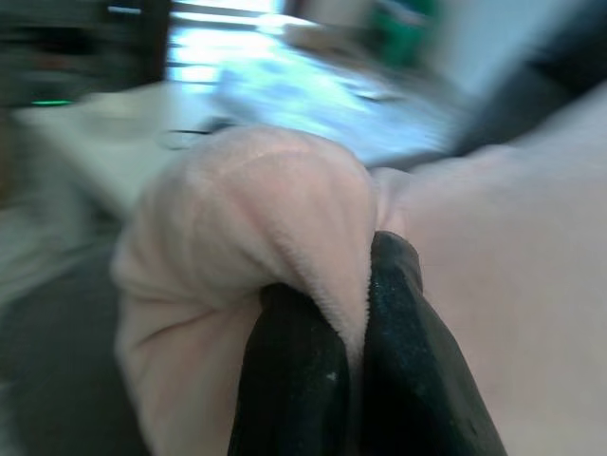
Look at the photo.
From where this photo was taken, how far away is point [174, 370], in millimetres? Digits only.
106
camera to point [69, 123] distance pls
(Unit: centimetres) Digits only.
75.6
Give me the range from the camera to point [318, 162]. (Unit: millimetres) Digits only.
68
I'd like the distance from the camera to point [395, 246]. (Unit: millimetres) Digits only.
79
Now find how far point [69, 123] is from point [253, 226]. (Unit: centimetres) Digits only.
85.5
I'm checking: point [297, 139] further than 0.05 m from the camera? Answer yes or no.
Yes.
